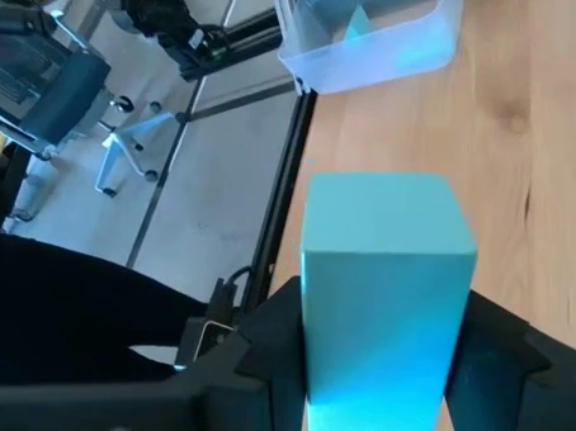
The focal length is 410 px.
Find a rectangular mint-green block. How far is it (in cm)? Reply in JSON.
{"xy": [387, 236], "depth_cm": 7.2}
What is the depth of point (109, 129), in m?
2.358
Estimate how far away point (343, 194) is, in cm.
8.6
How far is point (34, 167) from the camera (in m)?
3.293
